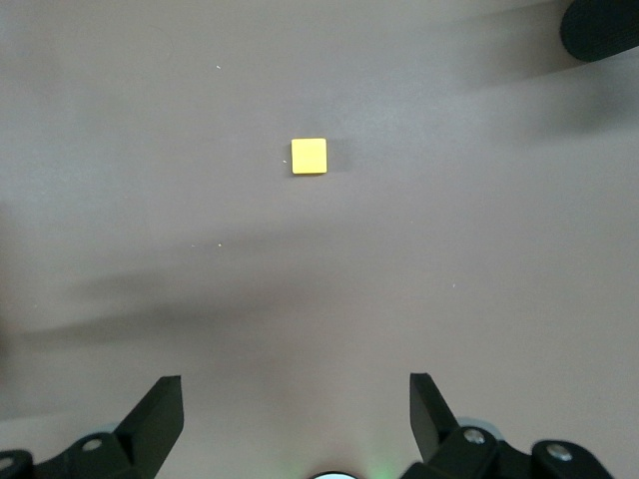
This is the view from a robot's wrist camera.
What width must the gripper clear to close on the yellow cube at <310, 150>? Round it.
5 cm
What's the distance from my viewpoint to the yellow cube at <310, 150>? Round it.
56 cm
